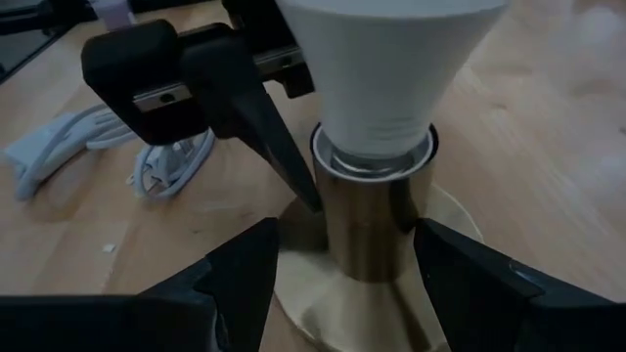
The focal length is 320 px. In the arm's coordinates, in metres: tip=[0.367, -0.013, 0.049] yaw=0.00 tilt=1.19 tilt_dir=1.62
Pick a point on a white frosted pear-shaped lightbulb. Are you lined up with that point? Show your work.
White frosted pear-shaped lightbulb: pixel (387, 48)
Going straight down, the gripper lands at: (347, 232)
Offset right in the image ≈ 0.010 m
Offset up in the image ≈ -0.010 m (measured in the arm's xy plane; from this camera angle, the point appears above the landing spot)
Image right, in the arm's axes = (cos(yaw), sin(yaw)) = (cos(0.00), sin(0.00)) = (1.000, 0.000)
Image up, in the arm's axes = (-sin(yaw), cos(yaw)) = (0.000, 1.000)
Move = offset right × image right + offset up × image up = 0.010 × (1.000, 0.000) + (-0.010) × (0.000, 1.000) = (0.010, -0.010) m
Target = tip + move = (0.367, -0.013) + (0.010, -0.010) = (0.377, -0.023) m
Length of the move = √(0.010² + (-0.010)²) = 0.014 m
Lined up (within 0.02 m)? 0.014 < 0.02, so yes
